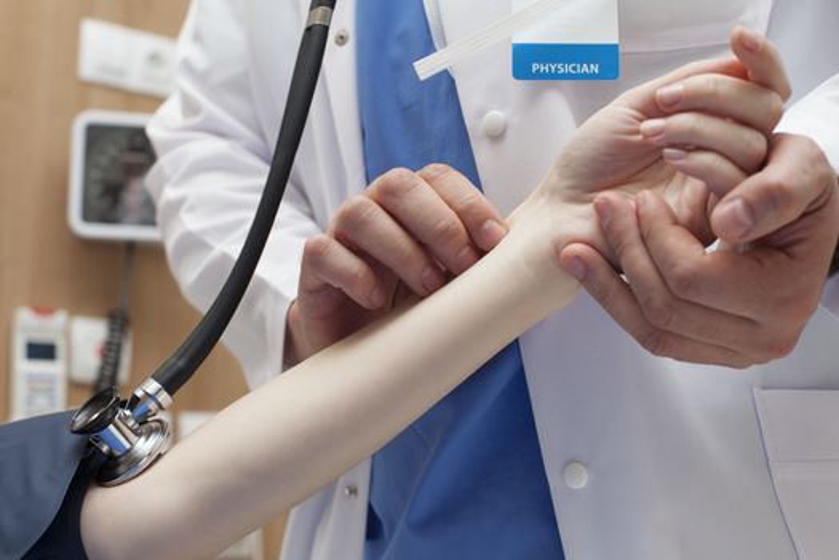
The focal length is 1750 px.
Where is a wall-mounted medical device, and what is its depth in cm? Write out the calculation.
Position in the image: (111, 178)
Opposite edges: (106, 111), (115, 240)
Size in the image = sqrt((115 - 106)^2 + (240 - 111)^2) = 129 px
True size ≈ 14.4 cm
Distance from the camera = focal length * true size / size in the image = 1750 * 14.4 / 129 = 195.3 cm
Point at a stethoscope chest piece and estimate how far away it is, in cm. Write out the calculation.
Position in the image: (120, 437)
Opposite edges: (85, 404), (149, 464)
Size in the image = sqrt((149 - 85)^2 + (464 - 404)^2) = 88 px
True size ≈ 5.0 cm
Distance from the camera = focal length * true size / size in the image = 1750 * 5.0 / 88 = 99.4 cm
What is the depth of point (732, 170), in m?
0.868
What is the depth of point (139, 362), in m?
1.953
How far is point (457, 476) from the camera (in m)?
1.026
